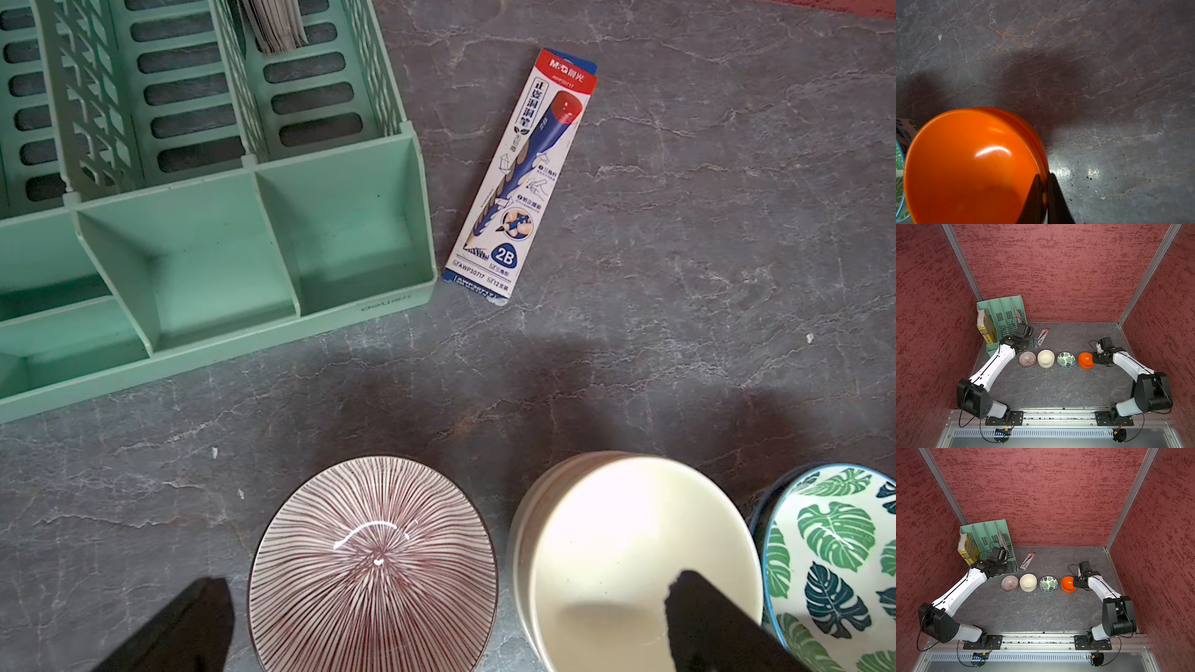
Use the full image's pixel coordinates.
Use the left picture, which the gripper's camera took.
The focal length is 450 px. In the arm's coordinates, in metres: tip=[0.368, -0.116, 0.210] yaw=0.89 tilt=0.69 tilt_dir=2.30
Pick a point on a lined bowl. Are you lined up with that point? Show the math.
Lined bowl: at (372, 589)
Spot straight below the gripper: (410, 502)
Error right in the image ≈ -0.020 m
Error up in the image ≈ -0.044 m
Image right, in the arm's axes = (cos(yaw), sin(yaw)) = (cos(0.89), sin(0.89)) = (0.629, 0.777)
Image up, in the arm's axes = (-sin(yaw), cos(yaw)) = (-0.777, 0.629)
Move = error right × image right + error up × image up = -0.020 × (0.629, 0.777) + (-0.044) × (-0.777, 0.629) = (0.022, -0.043) m
Target = tip + move = (0.368, -0.116) + (0.022, -0.043) = (0.390, -0.159) m
Length of the move = √(0.022² + (-0.043)²) = 0.048 m
Lined up (within 0.02 m)? 0.048 ≥ 0.02, so no
